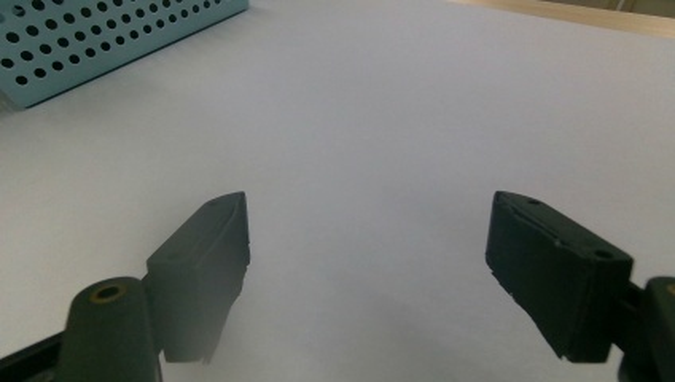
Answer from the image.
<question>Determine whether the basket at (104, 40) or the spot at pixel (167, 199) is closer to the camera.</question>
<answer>the spot at pixel (167, 199)</answer>
